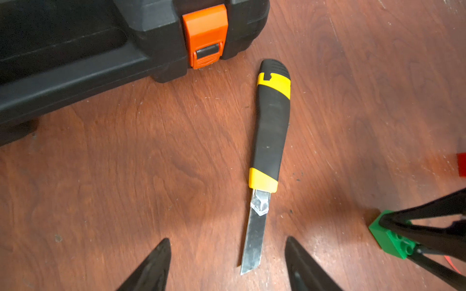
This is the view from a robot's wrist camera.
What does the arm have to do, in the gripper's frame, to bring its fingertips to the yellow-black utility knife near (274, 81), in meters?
right 0.050 m, up 0.070 m, forward 0.134 m
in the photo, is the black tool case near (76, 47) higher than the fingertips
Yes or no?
yes
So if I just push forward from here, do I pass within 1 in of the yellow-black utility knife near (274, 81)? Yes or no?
no
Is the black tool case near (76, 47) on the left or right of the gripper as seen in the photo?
left
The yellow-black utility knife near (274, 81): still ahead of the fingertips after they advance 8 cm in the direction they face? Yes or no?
yes
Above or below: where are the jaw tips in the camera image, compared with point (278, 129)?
below
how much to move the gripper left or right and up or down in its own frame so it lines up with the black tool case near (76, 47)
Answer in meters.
left 0.128 m, up 0.098 m
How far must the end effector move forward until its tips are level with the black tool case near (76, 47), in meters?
~0.096 m
